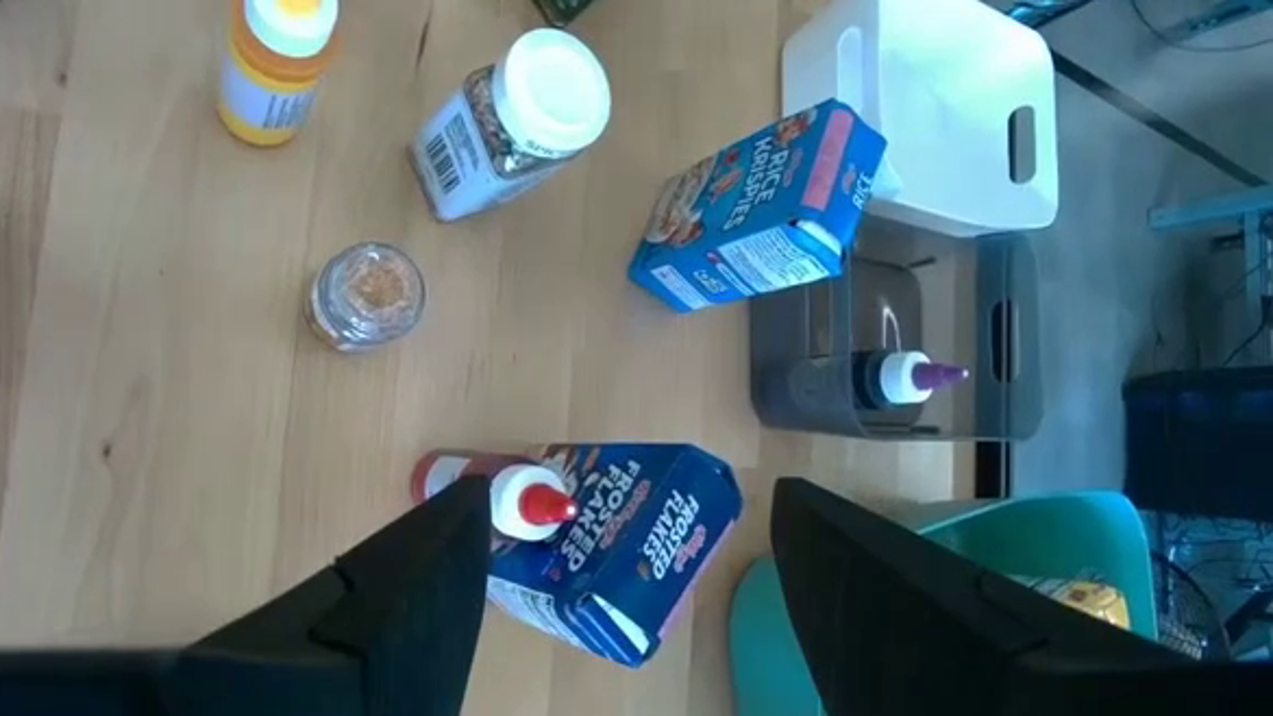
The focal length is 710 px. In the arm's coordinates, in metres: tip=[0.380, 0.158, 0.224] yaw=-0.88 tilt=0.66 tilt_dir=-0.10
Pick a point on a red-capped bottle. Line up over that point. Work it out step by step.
Red-capped bottle: pixel (512, 505)
Spot straight below the gripper: (340, 471)
Gap right in the picture ≈ 0.042 m
Gap up in the picture ≈ -0.010 m
Picture right, in the arm's axes = (cos(yaw), sin(yaw)) = (cos(-0.88), sin(-0.88)) = (0.637, -0.771)
Picture up, in the arm's axes = (-sin(yaw), cos(yaw)) = (0.771, 0.637)
Move = gap right × picture right + gap up × picture up = 0.042 × (0.637, -0.771) + (-0.010) × (0.771, 0.637) = (0.019, -0.039) m
Target = tip + move = (0.380, 0.158) + (0.019, -0.039) = (0.399, 0.119) m
Length of the move = √(0.019² + (-0.039)²) = 0.043 m
Lined up before moving (within 0.02 m)? 0.043 ≥ 0.02, so no
